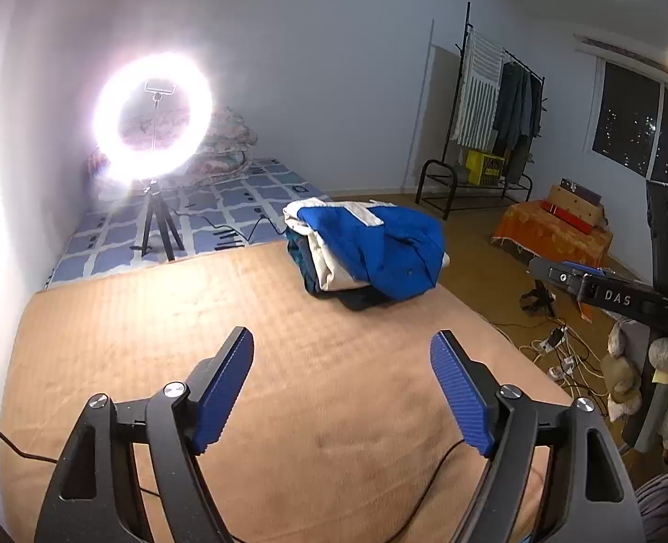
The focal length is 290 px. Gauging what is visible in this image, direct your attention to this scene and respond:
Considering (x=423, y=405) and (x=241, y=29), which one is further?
(x=241, y=29)

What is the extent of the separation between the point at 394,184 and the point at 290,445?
8.035 feet

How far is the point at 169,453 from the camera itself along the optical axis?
0.051 metres

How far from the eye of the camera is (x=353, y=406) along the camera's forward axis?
1.286 feet

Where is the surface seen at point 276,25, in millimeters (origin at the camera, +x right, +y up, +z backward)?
(-362, 1479, -1210)

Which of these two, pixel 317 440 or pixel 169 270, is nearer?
pixel 317 440

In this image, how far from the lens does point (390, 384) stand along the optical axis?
427mm

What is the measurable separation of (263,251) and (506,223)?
5.500 ft

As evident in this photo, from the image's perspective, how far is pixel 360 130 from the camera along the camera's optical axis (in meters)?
1.985

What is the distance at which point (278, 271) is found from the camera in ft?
2.154

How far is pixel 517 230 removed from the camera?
159.1 cm

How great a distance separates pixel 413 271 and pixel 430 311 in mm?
98

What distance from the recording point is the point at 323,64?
153.5 centimetres

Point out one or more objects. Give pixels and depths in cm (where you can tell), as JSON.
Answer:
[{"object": "blue patterned mat", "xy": [198, 214], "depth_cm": 89.9}, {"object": "white strip", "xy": [363, 213], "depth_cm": 69.7}, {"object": "tripod", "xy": [153, 121]}, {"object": "tan blanket", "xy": [222, 333]}, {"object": "black cable", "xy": [394, 538]}, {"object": "clothes rack", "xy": [497, 116], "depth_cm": 199.6}]

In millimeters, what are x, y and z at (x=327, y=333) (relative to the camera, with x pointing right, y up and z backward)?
(-13, -114, -515)

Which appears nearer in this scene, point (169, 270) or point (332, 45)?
point (169, 270)

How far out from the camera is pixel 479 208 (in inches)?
95.96

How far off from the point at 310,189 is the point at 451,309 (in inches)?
33.86
